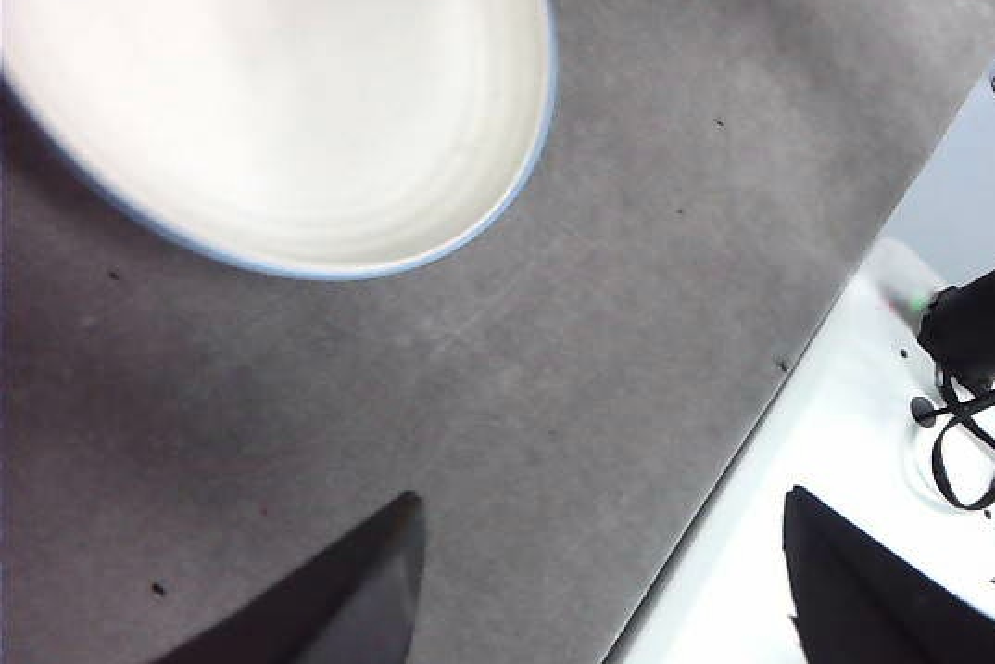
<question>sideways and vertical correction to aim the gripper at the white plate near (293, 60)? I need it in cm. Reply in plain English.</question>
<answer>That's 11.5 cm left and 4.9 cm up.</answer>
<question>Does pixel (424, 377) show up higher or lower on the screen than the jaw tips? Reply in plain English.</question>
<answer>Pixel (424, 377) is higher in the image.</answer>
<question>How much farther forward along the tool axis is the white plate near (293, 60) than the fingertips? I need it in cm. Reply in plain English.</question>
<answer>Still 21.6 cm.</answer>
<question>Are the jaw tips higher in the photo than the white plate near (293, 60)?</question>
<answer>No.</answer>
